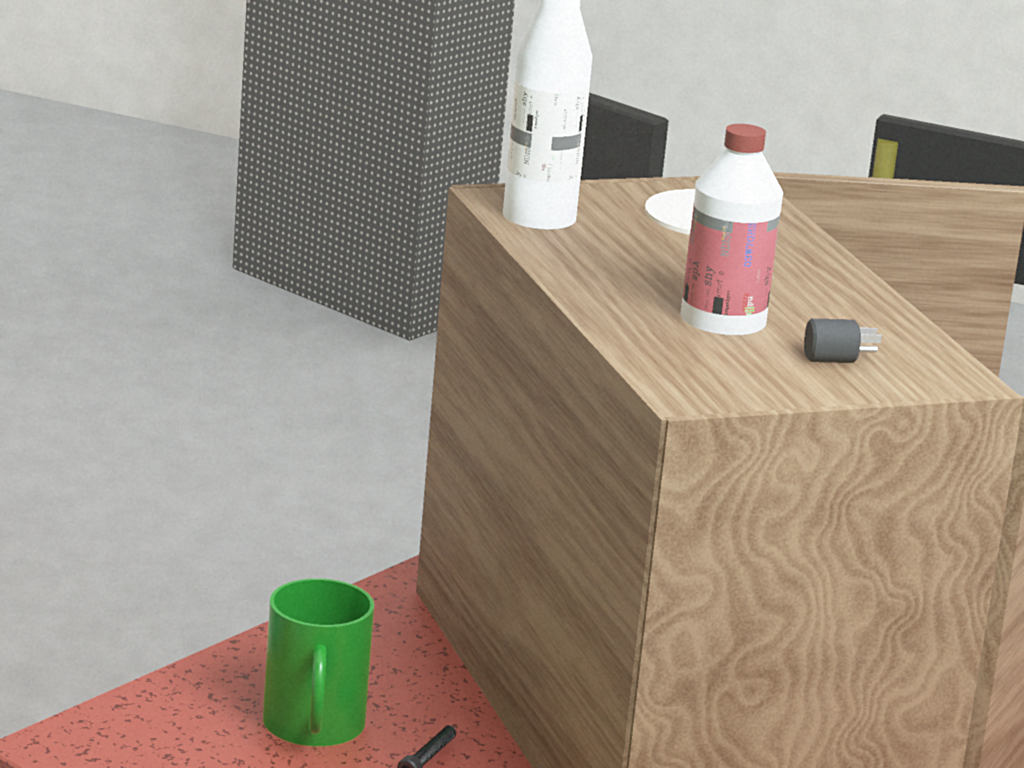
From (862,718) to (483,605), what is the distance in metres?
0.37

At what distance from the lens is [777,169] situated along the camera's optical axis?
5.90 m

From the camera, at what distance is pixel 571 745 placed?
2.31 m

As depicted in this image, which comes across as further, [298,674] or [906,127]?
[906,127]

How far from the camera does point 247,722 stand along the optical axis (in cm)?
241.9

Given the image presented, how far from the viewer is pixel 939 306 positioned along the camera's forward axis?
2.66 metres

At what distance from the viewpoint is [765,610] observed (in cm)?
218.9

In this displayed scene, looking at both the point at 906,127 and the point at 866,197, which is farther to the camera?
the point at 906,127

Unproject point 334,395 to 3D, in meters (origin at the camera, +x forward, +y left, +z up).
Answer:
(5.126, 0.302, -0.020)

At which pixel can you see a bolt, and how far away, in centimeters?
[428, 749], 237.7 centimeters

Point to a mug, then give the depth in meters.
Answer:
(318,662), 2.336 meters

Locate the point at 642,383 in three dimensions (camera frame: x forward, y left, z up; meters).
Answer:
(2.155, -0.093, 0.000)

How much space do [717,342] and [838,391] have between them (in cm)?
11.2

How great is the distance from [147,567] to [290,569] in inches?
8.39

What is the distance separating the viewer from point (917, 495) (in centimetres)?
219.3

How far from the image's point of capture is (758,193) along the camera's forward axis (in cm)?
221.9

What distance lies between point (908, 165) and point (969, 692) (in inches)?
71.53

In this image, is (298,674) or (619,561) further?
(298,674)

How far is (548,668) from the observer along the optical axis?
92.28 inches
